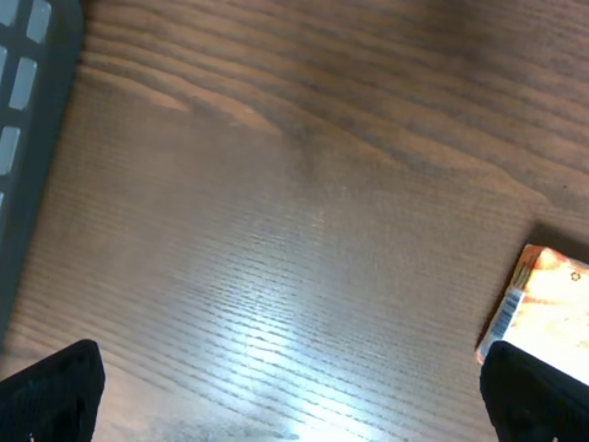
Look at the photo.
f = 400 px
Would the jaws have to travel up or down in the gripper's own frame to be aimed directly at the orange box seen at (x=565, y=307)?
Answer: Down
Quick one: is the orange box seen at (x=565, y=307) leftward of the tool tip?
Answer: No
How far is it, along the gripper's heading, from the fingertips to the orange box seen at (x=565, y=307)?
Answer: 9.2 cm
